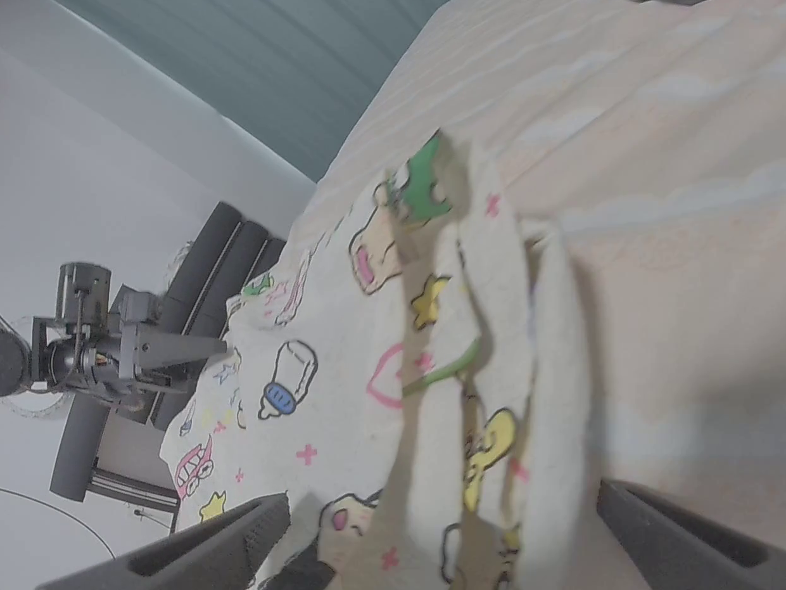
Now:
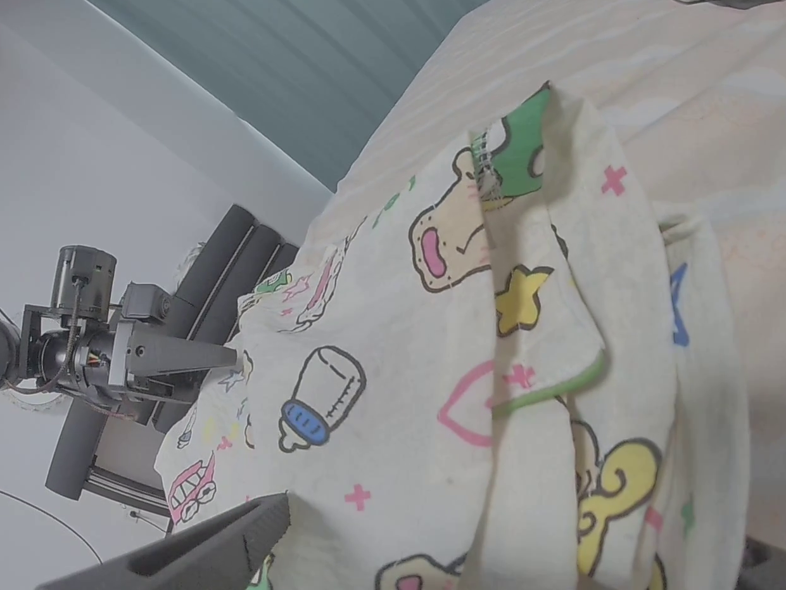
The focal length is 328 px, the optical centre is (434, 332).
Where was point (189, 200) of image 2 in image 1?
[175, 200]
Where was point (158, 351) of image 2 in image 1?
[161, 346]
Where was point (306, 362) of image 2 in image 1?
[279, 353]
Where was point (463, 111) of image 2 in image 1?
[426, 115]
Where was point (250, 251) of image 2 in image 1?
[238, 247]
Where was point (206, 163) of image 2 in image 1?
[190, 163]
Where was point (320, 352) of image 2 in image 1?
[288, 344]
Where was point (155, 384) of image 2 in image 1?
[157, 376]
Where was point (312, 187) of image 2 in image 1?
[297, 180]
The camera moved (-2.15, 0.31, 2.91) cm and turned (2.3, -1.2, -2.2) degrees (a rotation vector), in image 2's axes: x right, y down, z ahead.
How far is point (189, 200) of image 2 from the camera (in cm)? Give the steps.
In image 1: (175, 200)
Lens distortion: too large to triangulate
Depth ≈ 138.8 cm
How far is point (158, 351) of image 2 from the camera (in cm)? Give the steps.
In image 1: (161, 346)
Lens distortion: too large to triangulate
Depth ≈ 18.8 cm
